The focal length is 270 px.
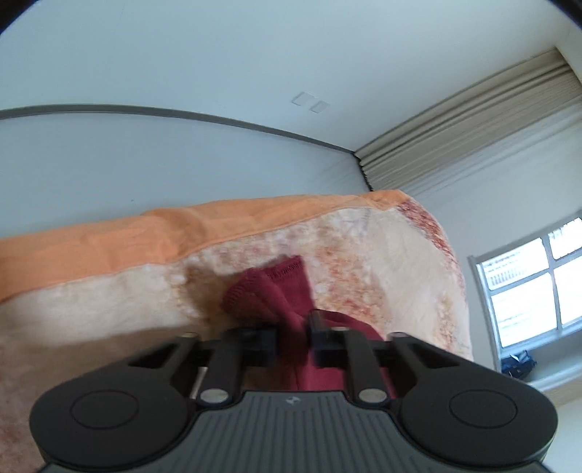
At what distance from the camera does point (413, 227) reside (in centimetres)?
28.8

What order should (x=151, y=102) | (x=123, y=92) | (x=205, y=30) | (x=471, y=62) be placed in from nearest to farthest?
(x=205, y=30)
(x=123, y=92)
(x=151, y=102)
(x=471, y=62)

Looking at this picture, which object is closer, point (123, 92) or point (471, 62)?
point (123, 92)

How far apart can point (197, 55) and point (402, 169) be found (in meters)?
1.867

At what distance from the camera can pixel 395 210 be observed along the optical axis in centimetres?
28.0

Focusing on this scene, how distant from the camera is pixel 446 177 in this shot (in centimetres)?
194.8

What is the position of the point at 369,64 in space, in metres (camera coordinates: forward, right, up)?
(1.125, 0.394, 0.982)

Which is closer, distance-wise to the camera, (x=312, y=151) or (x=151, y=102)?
(x=151, y=102)

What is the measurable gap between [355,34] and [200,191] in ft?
3.161

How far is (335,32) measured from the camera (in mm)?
835

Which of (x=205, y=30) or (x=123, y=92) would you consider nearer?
(x=205, y=30)

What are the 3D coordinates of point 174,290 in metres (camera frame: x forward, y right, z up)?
(0.116, -0.055, -0.018)

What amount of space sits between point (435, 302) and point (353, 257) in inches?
5.19

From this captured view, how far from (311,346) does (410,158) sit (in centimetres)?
232.3

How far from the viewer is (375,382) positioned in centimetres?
6.5

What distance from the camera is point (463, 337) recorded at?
34.2 cm

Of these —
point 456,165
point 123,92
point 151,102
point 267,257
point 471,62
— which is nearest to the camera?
point 267,257

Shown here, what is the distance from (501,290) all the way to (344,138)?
205.1 centimetres

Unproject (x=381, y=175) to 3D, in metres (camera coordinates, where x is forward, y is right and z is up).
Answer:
(2.219, 0.765, 0.669)

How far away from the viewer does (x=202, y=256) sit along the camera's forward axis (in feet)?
0.425

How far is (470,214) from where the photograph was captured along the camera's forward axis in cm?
192.9

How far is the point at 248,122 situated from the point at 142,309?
57.41 inches

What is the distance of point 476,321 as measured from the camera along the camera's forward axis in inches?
80.78
